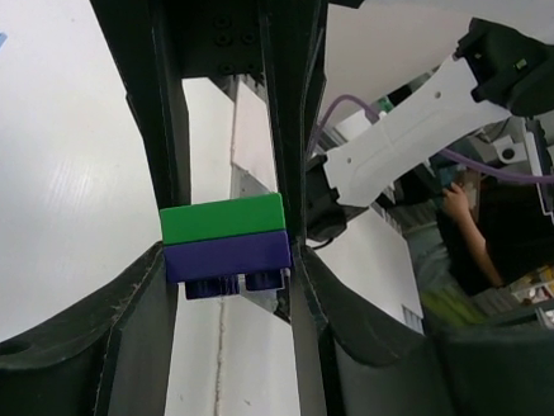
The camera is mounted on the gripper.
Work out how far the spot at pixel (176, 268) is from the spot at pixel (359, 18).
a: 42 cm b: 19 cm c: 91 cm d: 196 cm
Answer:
c
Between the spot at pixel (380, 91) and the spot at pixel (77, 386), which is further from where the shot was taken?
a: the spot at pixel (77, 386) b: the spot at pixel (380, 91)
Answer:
b
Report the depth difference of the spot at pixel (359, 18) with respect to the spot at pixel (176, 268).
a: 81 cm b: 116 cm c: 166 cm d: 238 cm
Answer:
a
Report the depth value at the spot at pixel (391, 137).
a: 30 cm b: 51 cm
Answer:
b
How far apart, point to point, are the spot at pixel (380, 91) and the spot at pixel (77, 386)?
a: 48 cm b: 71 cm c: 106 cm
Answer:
c
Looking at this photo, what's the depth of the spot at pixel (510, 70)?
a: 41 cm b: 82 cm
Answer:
a
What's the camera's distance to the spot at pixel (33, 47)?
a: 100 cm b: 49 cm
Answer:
b
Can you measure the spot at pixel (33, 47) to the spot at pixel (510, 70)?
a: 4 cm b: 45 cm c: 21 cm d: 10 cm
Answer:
b
